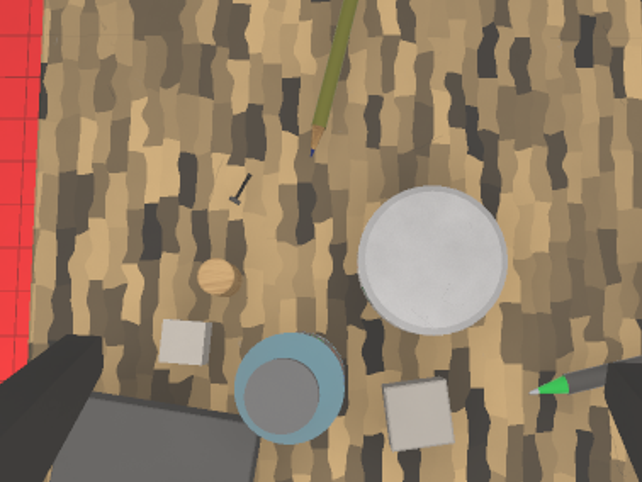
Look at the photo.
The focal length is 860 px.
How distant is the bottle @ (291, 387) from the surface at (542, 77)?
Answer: 28.0 centimetres
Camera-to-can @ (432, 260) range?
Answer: 47.7 centimetres
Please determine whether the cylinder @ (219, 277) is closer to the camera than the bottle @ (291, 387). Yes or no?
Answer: no
